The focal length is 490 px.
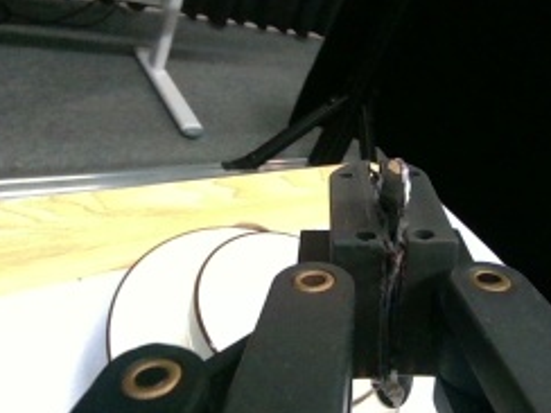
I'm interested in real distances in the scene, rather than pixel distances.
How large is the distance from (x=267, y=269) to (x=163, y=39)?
1532mm

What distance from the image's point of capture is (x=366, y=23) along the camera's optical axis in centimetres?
137.2

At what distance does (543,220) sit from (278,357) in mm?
1170

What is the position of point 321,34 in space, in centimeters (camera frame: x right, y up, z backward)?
(25.9, 94.6, -264.5)

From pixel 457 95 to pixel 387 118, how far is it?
25.6 cm

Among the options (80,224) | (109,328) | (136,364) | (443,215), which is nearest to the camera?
(136,364)

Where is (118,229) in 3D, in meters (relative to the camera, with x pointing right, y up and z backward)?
(-0.118, -0.017, -0.388)

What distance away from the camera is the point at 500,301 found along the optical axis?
0.218 ft

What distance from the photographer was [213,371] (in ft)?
0.206

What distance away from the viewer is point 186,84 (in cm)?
181.5

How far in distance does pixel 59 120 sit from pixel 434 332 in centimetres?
149.6

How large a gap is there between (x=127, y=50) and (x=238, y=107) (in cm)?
45.7

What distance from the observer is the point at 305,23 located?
8.333ft

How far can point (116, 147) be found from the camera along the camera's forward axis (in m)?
1.414

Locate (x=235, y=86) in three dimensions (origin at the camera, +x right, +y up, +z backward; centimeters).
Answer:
(-15.0, 47.2, -193.5)

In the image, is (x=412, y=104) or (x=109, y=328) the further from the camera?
(x=412, y=104)

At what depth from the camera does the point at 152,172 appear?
1386 mm

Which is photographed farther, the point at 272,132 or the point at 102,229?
the point at 272,132

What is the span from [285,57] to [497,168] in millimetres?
1440

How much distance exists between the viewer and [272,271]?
0.298 metres

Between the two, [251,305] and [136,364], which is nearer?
[136,364]

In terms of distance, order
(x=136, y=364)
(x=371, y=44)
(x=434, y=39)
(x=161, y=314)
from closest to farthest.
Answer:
(x=136, y=364) → (x=161, y=314) → (x=434, y=39) → (x=371, y=44)

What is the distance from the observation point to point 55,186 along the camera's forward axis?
1230 mm
